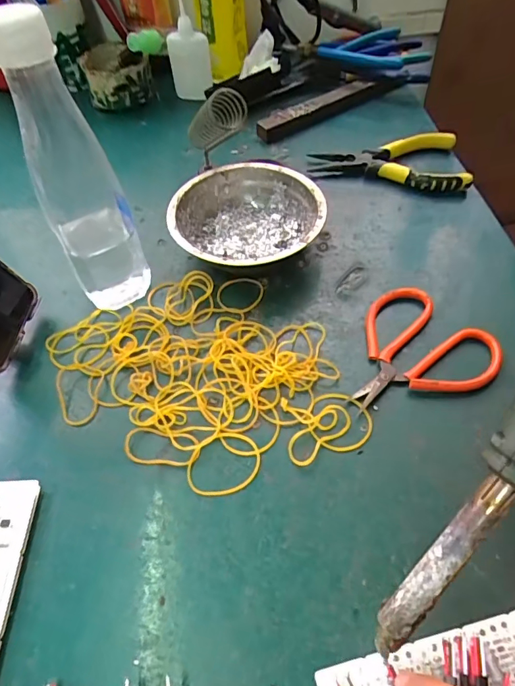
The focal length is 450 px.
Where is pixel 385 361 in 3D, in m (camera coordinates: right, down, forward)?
(0.090, 0.013, 0.314)

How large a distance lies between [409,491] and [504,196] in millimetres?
717

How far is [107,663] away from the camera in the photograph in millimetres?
221

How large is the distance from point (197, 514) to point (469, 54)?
657 mm

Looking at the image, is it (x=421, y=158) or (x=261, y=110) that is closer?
(x=421, y=158)

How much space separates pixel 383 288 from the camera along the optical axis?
0.357 meters

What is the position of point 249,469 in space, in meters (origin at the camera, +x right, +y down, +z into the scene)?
(-0.005, 0.079, 0.278)

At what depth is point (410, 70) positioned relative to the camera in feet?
1.492

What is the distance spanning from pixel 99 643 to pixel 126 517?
61 mm

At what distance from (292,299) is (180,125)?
0.284 m

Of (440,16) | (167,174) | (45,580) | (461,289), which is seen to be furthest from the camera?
(440,16)

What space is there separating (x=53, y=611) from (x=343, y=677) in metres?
0.152

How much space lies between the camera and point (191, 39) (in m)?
0.472

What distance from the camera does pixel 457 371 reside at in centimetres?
30.9

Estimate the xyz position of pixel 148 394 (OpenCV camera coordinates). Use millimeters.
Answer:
(-76, 36, 313)

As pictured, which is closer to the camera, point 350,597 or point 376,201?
point 350,597

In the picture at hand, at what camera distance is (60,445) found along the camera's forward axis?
0.293m

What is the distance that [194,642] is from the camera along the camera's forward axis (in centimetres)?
22.5

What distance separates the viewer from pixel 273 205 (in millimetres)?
405

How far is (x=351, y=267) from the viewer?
0.372 m

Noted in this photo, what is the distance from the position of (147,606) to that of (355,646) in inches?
4.27

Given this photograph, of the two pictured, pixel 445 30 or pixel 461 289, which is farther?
pixel 445 30

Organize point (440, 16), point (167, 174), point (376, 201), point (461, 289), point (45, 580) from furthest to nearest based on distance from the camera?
point (440, 16) > point (167, 174) > point (376, 201) > point (461, 289) > point (45, 580)
